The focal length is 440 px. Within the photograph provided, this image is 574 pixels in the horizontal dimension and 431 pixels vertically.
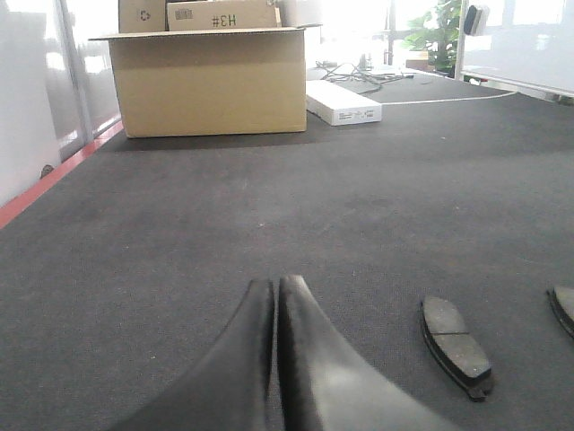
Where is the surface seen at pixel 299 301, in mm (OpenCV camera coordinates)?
(6, 25, 106)

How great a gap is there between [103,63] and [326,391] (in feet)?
4.818

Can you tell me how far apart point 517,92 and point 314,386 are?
5.514 ft

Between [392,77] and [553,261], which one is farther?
[392,77]

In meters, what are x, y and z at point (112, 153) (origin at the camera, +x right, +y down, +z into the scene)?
(-0.369, -0.096, 1.003)

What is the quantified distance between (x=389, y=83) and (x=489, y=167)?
120.2cm

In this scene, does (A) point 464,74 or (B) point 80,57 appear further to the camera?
(A) point 464,74

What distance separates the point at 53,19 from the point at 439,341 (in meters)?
1.096

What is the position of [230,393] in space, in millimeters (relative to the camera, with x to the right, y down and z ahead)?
(-7, 31, 70)

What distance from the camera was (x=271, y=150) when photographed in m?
0.968

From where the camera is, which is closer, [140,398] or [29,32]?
[140,398]

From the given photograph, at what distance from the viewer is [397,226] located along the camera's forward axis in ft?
1.908

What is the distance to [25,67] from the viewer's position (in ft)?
2.892

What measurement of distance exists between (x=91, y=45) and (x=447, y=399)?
4.215 feet

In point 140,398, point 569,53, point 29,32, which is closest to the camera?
point 140,398

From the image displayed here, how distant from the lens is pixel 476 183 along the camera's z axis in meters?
0.721

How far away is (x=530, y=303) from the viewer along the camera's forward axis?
41.6 centimetres

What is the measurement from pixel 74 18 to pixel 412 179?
970 mm

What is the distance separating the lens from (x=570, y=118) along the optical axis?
1.115 metres

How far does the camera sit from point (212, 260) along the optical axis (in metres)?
0.516

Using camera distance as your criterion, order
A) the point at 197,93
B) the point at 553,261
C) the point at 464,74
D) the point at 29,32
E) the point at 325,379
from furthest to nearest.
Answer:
the point at 464,74 → the point at 197,93 → the point at 29,32 → the point at 553,261 → the point at 325,379

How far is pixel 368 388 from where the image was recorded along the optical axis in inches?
2.84

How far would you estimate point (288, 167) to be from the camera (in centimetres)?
84.7
